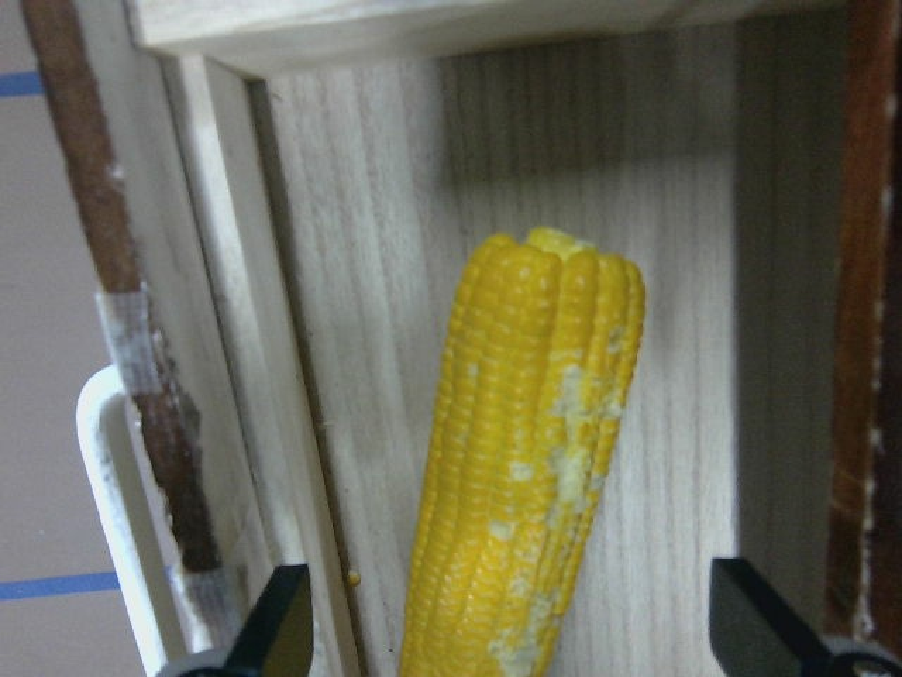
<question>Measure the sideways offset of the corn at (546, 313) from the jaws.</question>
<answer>right 0.9 centimeters</answer>
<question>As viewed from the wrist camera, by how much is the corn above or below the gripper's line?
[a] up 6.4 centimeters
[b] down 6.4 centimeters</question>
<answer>[a]</answer>
